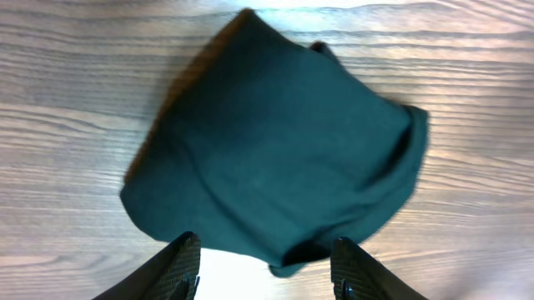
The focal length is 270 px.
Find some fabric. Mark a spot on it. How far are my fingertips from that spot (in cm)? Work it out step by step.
Where the fingertips would meet: pixel (265, 246), depth ≈ 9.5 cm
Fabric: pixel (277, 170), depth ≈ 23.0 cm
Forward = object depth - fingertip depth = 23.0 - 9.5 = 13.5 cm
Right of the fingertips ≈ 0.9 cm
Down from the fingertips ≈ -1.7 cm
Distance = √(forward² + right² + down²) = √(13.5² + 0.9² + (-1.7)²) = 13.6 cm
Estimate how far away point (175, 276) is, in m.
0.073
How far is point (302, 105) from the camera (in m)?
0.203
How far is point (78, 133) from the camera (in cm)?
20.0
